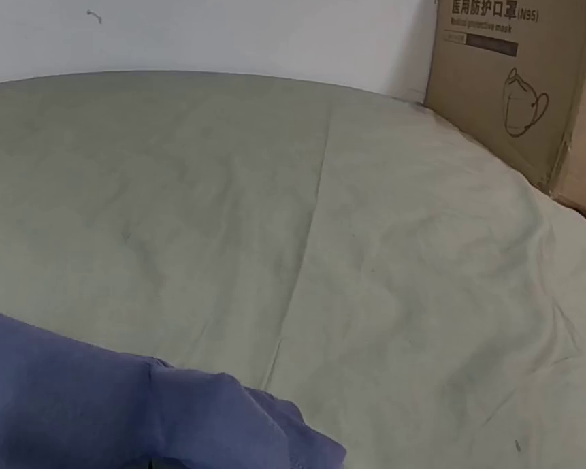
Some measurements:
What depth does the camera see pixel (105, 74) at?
0.873 m.

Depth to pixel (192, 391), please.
0.113 m.

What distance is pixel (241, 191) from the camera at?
0.320 m.

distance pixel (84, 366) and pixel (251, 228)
0.173 m.

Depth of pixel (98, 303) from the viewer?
0.180 m.

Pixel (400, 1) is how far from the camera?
0.954 m.

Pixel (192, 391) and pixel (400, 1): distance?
1.142 m.

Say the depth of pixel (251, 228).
0.272 m.

